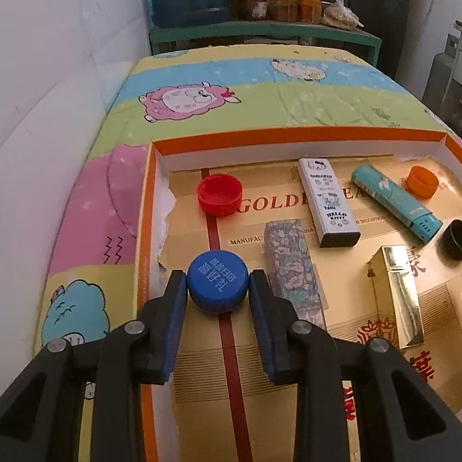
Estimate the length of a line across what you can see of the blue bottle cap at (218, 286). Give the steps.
Actual size ≈ 3.1 cm
Edges: (218, 250), (218, 313)
Apparent size = 313 - 250 = 63 px
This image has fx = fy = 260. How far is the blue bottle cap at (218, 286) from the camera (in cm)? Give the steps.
Depth = focal length · actual size / apparent size = 260 · 3.1 / 63 = 12.8 cm
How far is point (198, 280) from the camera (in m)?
0.12
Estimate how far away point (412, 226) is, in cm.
14.5
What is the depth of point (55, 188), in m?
0.19
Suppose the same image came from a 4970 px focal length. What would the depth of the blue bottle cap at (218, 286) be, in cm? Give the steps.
Depth = focal length · actual size / apparent size = 4970 · 3.1 / 63 = 244.6 cm
